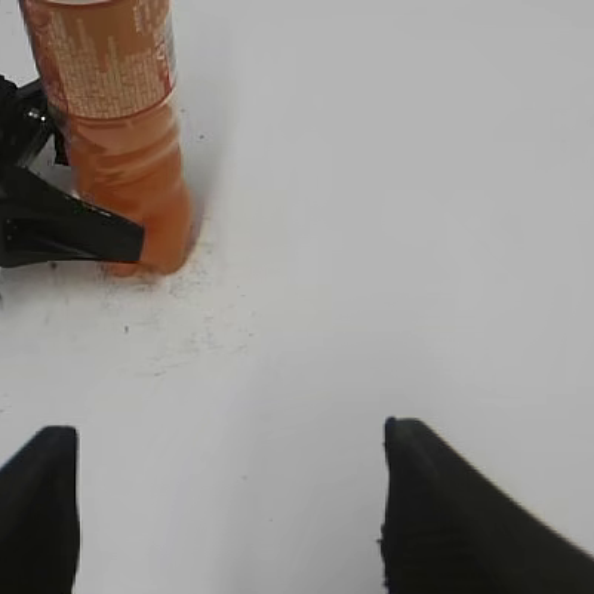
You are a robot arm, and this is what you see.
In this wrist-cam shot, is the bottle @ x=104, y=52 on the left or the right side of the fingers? left
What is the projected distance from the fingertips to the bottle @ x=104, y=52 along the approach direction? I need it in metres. 0.191
